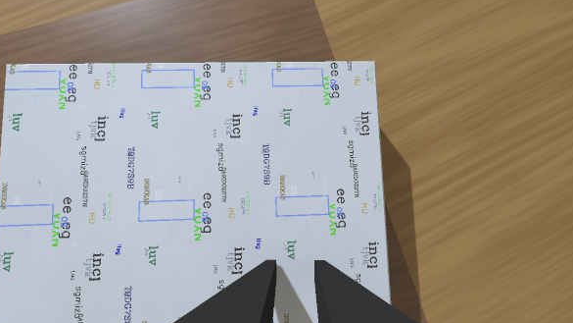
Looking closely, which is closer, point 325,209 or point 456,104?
point 325,209

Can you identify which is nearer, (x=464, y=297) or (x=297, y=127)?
(x=297, y=127)

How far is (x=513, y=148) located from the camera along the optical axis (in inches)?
6.87

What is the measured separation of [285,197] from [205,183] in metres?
0.03

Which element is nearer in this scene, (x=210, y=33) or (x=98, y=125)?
(x=98, y=125)

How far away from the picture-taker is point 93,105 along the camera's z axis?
0.13 meters

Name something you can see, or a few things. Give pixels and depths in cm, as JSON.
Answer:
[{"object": "box", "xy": [181, 192], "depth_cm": 12.6}]

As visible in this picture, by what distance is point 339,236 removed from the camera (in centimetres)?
12.6

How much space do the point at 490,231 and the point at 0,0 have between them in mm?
292

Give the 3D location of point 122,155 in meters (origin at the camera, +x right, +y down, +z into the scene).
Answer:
(-0.065, -0.002, 0.126)

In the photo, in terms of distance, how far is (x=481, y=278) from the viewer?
0.17m

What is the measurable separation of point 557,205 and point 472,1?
4.93 inches

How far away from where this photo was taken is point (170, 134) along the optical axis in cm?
12.8

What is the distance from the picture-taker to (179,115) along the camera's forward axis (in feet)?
0.42

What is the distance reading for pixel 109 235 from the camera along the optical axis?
123mm

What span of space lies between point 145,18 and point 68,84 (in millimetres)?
66

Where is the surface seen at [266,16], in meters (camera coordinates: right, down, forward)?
(-0.011, -0.081, 0.176)

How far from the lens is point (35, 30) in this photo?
170mm
